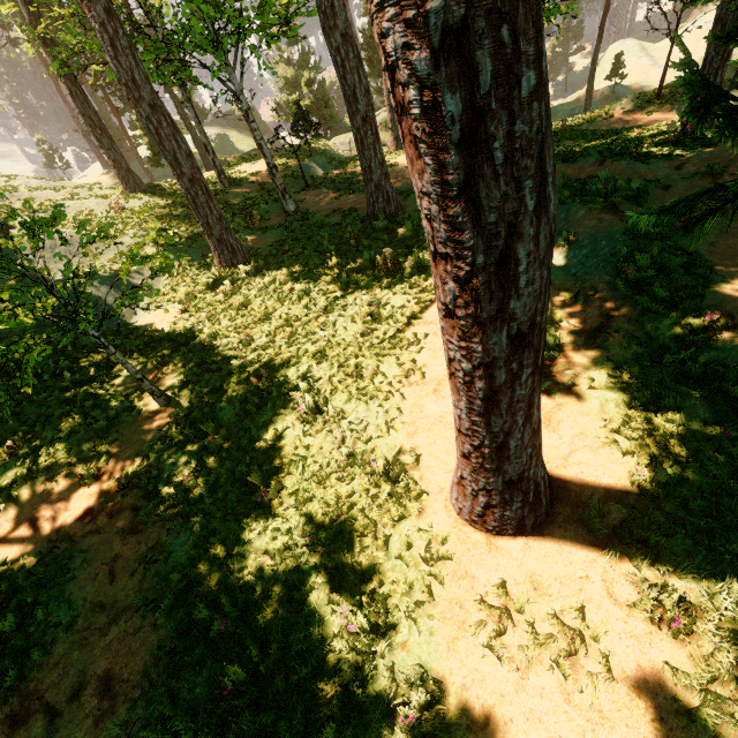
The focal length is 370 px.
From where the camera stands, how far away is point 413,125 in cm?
206

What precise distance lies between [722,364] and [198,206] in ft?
48.9

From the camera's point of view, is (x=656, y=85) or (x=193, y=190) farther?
(x=656, y=85)

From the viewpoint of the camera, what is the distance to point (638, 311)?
7078 mm

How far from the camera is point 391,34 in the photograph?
1805 mm

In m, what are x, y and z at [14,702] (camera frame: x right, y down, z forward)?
(-4.95, 4.66, 5.15)

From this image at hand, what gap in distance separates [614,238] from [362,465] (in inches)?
293

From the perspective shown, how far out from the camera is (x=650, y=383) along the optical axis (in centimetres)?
604

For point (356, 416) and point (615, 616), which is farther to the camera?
point (356, 416)

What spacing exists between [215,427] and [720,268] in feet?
35.0

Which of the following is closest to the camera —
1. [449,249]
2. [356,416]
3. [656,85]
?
[449,249]

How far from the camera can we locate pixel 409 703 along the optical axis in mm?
4141

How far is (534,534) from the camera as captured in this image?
16.2 feet

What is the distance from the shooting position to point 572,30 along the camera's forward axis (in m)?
63.7

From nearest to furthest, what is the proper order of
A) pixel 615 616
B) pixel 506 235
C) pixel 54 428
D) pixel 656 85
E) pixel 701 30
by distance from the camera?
1. pixel 506 235
2. pixel 615 616
3. pixel 54 428
4. pixel 656 85
5. pixel 701 30

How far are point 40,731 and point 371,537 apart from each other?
4972 millimetres

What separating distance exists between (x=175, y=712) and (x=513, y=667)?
4.15m

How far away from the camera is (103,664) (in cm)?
532

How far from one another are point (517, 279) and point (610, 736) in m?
4.41

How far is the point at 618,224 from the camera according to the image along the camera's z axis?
8406mm

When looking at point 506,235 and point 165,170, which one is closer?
point 506,235

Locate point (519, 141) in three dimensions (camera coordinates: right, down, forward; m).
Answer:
(0.83, -1.25, 2.03)

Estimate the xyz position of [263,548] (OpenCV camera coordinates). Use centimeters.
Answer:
(-171, 291, 600)
